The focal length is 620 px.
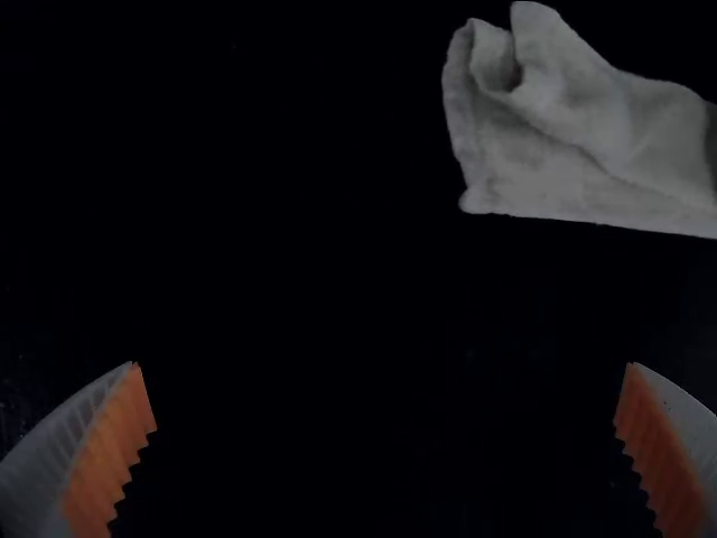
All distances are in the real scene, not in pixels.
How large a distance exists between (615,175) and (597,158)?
1.6 cm

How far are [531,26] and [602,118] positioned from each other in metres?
0.065

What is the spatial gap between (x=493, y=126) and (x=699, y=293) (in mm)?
193

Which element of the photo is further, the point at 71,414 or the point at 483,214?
the point at 483,214

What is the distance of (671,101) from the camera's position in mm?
330

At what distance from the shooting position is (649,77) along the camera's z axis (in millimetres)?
380

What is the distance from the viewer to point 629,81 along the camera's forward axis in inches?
12.90

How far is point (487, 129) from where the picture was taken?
31.8 cm

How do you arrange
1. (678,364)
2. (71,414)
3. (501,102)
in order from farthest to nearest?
(678,364), (501,102), (71,414)

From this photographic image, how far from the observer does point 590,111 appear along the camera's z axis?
1.039 ft

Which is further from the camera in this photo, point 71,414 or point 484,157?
point 484,157

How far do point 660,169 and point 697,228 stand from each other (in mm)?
60

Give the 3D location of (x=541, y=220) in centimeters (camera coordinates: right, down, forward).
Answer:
(8.4, -3.3, 33.5)

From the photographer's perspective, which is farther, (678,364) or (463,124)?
(678,364)

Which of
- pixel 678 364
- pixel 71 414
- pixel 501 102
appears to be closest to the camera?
pixel 71 414

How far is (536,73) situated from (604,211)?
0.093 m

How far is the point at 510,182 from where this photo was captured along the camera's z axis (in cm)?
32.4

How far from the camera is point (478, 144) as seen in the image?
12.55 inches

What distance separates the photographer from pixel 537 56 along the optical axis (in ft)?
1.014

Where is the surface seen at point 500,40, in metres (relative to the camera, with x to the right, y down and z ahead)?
(0.060, -0.132, 0.313)

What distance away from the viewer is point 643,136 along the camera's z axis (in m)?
0.328

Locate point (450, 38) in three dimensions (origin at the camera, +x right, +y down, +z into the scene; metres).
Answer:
(0.034, -0.137, 0.325)

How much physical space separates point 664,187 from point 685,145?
0.032 m
